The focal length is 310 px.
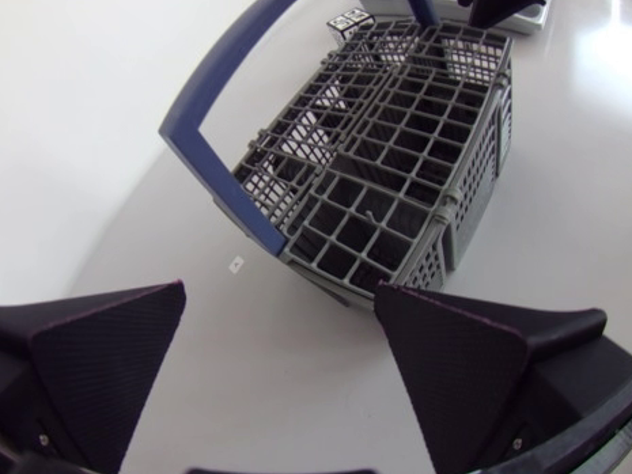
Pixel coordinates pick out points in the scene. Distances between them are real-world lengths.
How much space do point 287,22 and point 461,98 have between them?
2.225 ft

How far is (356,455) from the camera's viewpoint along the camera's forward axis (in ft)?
0.641

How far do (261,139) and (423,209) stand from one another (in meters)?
0.129

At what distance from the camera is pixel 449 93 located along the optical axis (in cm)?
16.8

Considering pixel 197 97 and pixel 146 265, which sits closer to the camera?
pixel 197 97

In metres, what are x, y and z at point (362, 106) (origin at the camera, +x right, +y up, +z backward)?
(0.033, 0.086, -0.192)

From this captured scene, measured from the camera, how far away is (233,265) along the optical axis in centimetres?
33.8

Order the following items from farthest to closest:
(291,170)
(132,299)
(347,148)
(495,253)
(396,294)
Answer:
1. (495,253)
2. (291,170)
3. (347,148)
4. (396,294)
5. (132,299)

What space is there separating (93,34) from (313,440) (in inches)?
27.37

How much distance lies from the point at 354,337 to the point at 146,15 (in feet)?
2.151

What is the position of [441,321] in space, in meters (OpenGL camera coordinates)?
(0.032, -0.021, -0.071)

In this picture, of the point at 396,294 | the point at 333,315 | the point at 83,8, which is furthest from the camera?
the point at 83,8

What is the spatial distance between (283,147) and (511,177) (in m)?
0.208

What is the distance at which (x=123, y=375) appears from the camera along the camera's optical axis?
0.059 metres

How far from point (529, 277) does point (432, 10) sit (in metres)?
0.218

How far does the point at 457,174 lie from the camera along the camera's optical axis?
146 millimetres

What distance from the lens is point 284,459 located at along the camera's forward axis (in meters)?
0.213

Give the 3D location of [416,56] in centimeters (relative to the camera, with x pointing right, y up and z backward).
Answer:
(7.6, 12.7, -18.7)

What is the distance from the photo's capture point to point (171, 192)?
47.6cm

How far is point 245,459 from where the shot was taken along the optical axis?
0.737 feet

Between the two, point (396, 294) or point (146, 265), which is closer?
point (396, 294)

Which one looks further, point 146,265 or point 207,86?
point 146,265

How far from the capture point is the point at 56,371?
0.037 meters
